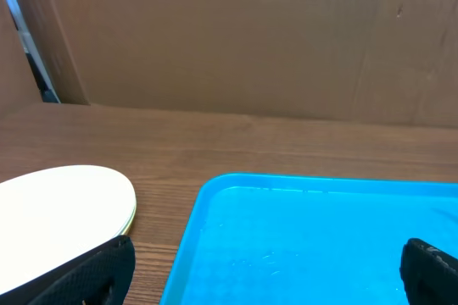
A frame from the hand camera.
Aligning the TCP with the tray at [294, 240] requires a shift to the right.
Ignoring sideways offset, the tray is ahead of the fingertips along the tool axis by 0.162m.
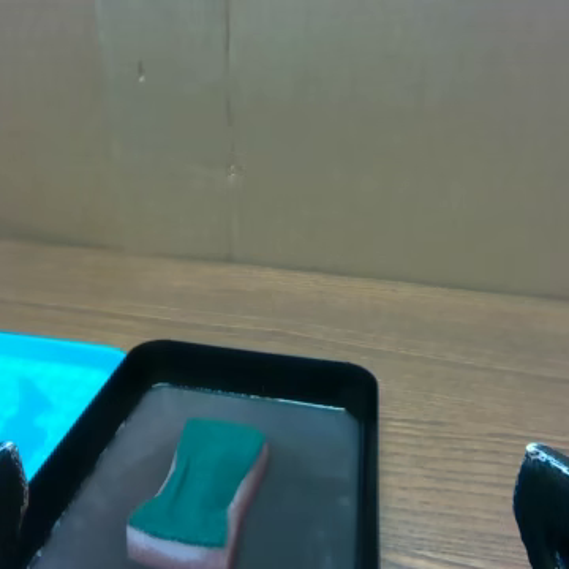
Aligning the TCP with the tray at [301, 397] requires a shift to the right.
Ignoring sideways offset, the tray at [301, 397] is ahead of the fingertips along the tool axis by 0.252m.
